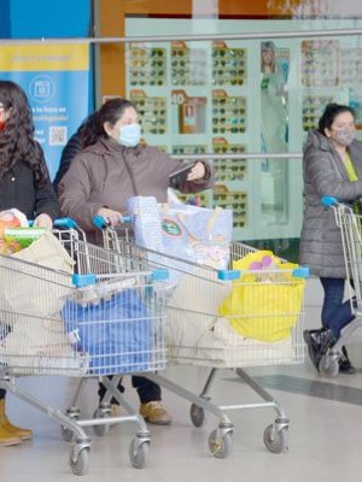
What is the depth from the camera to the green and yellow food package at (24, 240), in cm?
695.3
